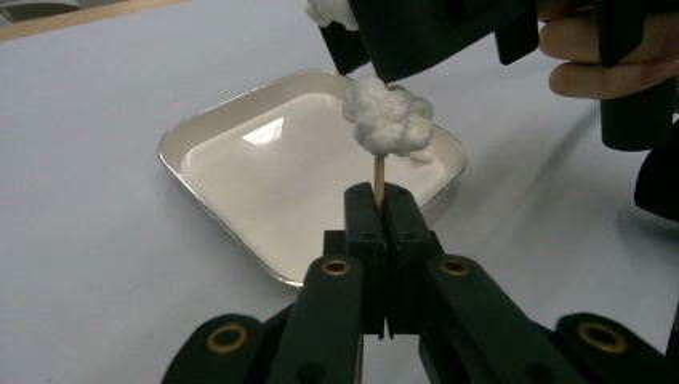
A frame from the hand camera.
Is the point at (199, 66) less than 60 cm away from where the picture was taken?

yes

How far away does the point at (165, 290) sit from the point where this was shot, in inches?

Looks like 6.5 in.

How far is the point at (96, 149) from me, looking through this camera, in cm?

It's roughly 22.5 cm from the lens.

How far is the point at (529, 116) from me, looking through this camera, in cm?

Roughly 28.8 cm.

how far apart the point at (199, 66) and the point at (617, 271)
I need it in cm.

Roughly 33.5 cm in a straight line.

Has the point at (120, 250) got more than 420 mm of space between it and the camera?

no

